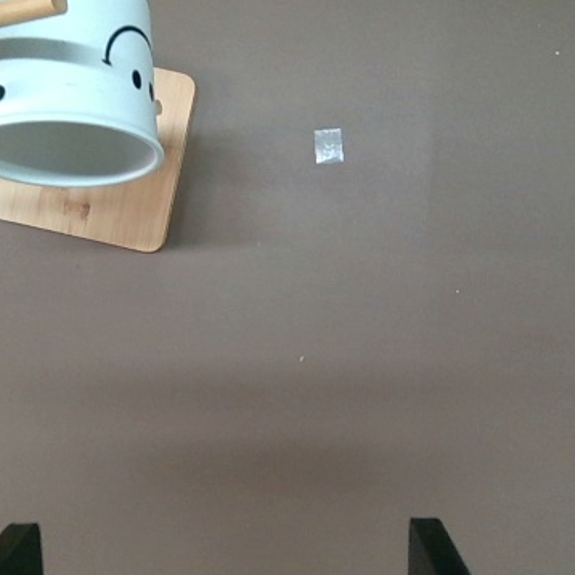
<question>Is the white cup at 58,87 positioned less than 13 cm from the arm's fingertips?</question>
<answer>no</answer>
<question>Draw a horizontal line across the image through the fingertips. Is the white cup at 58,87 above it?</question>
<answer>yes</answer>
